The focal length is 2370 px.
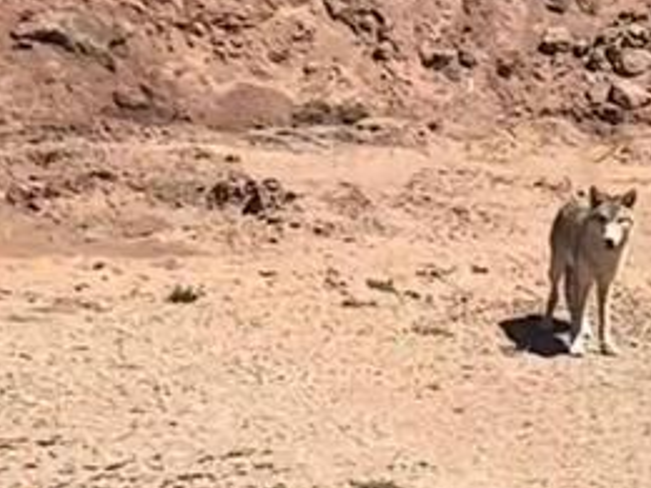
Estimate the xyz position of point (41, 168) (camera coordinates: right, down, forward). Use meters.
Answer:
(-2.96, -0.78, 24.78)

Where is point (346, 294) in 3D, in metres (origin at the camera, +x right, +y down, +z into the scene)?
(0.18, 0.43, 20.38)

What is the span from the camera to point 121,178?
24409mm

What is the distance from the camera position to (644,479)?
1518cm

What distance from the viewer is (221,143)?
1045 inches

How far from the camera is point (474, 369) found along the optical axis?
17975 mm

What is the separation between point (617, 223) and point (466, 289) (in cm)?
296

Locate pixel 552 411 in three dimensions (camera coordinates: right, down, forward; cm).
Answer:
(159, 118, 1671)

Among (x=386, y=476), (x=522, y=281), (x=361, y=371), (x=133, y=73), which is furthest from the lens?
(x=133, y=73)

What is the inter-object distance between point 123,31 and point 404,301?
9.10 m

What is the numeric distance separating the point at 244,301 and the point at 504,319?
2.19 meters

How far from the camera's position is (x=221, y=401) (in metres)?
16.8

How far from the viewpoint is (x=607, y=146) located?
27.9 metres

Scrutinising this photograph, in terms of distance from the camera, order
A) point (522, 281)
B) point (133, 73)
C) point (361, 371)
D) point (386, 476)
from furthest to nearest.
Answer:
point (133, 73), point (522, 281), point (361, 371), point (386, 476)

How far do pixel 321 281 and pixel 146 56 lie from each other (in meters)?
8.02

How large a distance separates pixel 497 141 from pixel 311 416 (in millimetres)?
11494

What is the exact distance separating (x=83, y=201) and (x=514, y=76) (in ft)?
23.2

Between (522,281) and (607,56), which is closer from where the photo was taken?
(522,281)

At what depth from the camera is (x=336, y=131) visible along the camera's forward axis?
27327 millimetres

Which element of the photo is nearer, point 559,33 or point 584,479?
point 584,479

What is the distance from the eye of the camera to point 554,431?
16.2 meters

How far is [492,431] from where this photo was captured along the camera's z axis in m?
16.2

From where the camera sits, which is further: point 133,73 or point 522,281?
point 133,73
